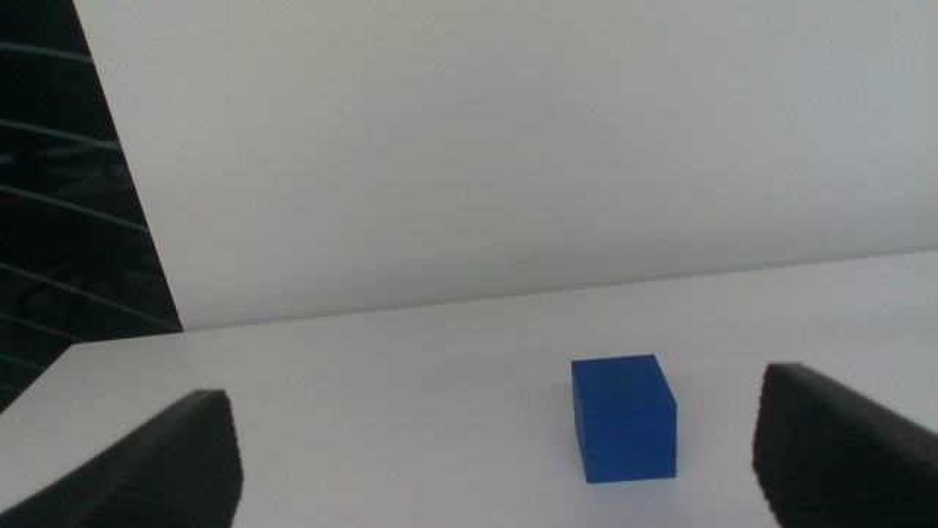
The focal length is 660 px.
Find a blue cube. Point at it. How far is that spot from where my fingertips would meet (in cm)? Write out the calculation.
Where the fingertips would meet: pixel (497, 426), depth ~ 11.9 cm
Blue cube: pixel (623, 398), depth ~ 35.8 cm
Forward = object depth - fingertip depth = 35.8 - 11.9 = 23.9 cm
Right of the fingertips ~ 7.6 cm
Down from the fingertips ~ 4.2 cm
Straight-line distance = sqrt(forward**2 + right**2 + down**2) = sqrt(23.9**2 + 7.6**2 + 4.2**2) = 25.4 cm
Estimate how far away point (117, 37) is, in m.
0.544
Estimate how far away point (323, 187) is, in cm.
60.1
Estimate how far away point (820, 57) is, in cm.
56.6
